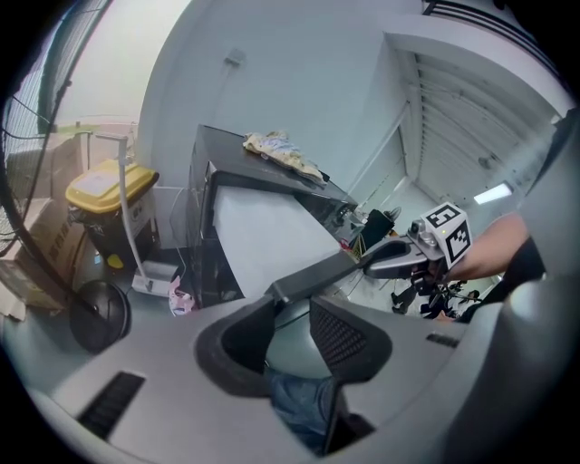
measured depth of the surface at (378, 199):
402.0cm
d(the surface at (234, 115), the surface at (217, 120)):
9.9cm
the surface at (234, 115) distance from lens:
61.5cm
